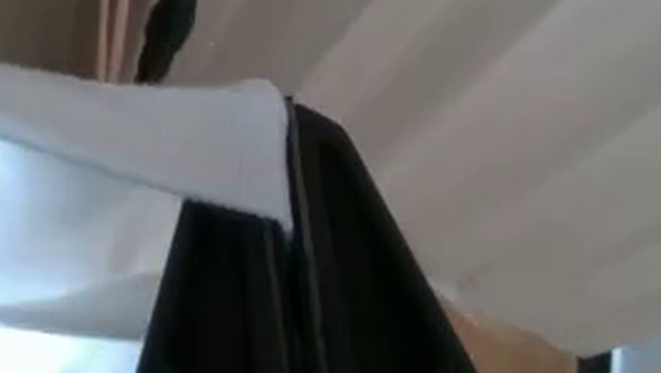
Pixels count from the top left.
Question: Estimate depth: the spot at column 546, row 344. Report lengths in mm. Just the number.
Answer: 1588

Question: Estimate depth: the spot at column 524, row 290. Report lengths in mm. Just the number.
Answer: 1428

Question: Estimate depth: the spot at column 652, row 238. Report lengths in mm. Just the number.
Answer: 1186

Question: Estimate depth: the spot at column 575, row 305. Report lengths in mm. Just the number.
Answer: 1424

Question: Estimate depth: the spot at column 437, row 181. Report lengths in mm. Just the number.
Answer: 1178

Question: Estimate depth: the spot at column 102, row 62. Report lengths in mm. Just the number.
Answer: 1086

